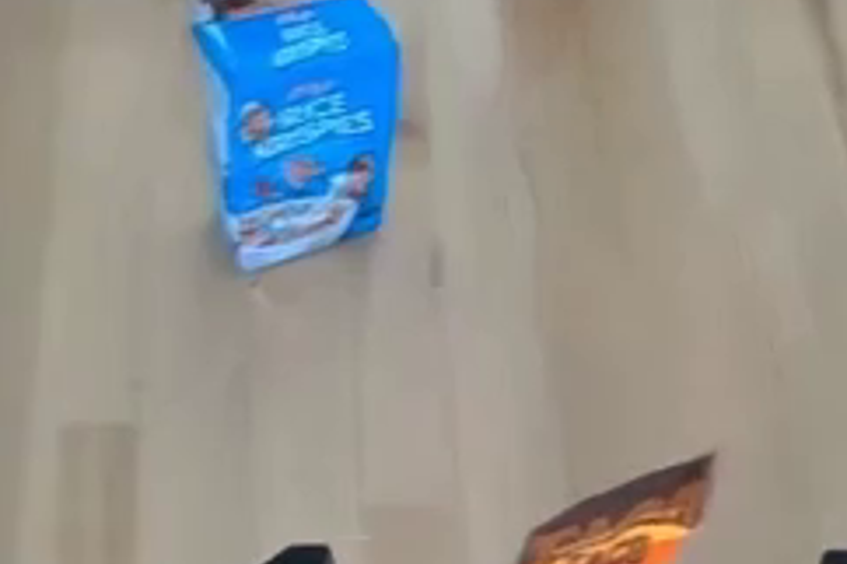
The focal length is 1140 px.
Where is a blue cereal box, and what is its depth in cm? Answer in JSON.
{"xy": [302, 57], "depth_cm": 44.6}
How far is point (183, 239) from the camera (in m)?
0.547
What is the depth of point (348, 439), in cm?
51.1
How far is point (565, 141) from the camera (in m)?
0.612
